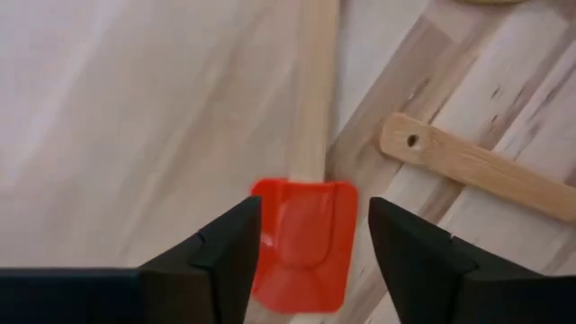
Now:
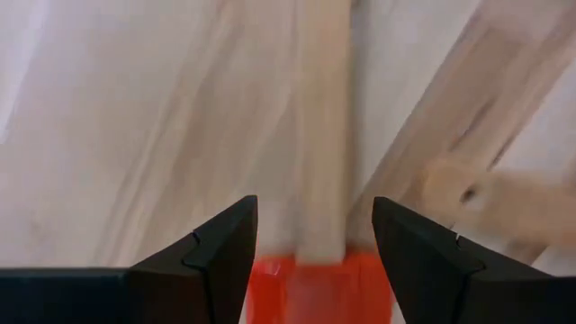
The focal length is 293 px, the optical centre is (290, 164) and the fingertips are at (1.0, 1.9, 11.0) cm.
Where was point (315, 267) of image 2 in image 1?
[302, 185]
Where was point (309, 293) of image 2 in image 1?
[296, 206]
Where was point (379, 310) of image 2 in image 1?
[347, 225]
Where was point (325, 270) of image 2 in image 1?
[309, 188]
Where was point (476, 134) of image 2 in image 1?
[419, 99]
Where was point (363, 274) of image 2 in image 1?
[337, 194]
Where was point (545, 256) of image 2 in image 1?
[465, 192]
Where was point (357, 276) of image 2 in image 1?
[333, 195]
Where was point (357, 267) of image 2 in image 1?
[333, 188]
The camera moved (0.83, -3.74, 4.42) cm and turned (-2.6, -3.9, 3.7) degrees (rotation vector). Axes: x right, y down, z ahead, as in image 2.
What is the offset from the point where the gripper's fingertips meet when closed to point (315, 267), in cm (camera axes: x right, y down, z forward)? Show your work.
In image 1: (302, 185)
Lens distortion: small
With the camera's turn undone = (302, 185) rotated by (2.6, 3.9, -3.7) degrees = (323, 170)
Disparity in y = 170 - 267 = -97 px
Pixels from centre = 170 - 164 = 6 px
Depth = (focal length × move down - pixels from centre × move ahead) / disparity = (293 × (-3.74) - 6 × 4.42) / (-97) = (-1095.82 - 26.52) / (-97) = -1122.34 / (-97) = 11.6 cm
Right of the camera = (x - centre x) × depth / focal length = (315 - 290) × 11.6 / 293 = 1.0 cm
Down from the camera = (y - centre y) × depth / focal length = (267 - 164) × 11.6 / 293 = 4.1 cm
From the fingertips = (right, down, depth) - fingertips = (1.0, 4.1, 11.6) - (1.0, 1.9, 11.0) = (0.0, 2.2, 0.6) cm
Would closing now pinch that exact spot? no
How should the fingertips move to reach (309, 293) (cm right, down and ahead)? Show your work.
In image 1: (296, 206)
Lens distortion: small
With the camera's turn undone = (296, 206) rotated by (2.6, 3.9, -3.7) degrees = (318, 192)
Disparity in y = 192 - 293 = -101 px
Pixels from centre = 192 - 164 = 28 px
Depth = (focal length × move down - pixels from centre × move ahead) / disparity = (293 × (-3.74) - 28 × 4.42) / (-101) = (-1095.82 - 123.76) / (-101) = -1219.58 / (-101) = 12.1 cm
Right of the camera = (x - centre x) × depth / focal length = (309 - 290) × 12.1 / 293 = 0.8 cm
Down from the camera = (y - centre y) × depth / focal length = (293 - 164) × 12.1 / 293 = 5.3 cm
From the fingertips = (right, down, depth) - fingertips = (0.8, 5.3, 12.1) - (1.0, 1.9, 11.0) = (-0.2, 3.4, 1.1) cm
Would closing now pinch that exact spot? no
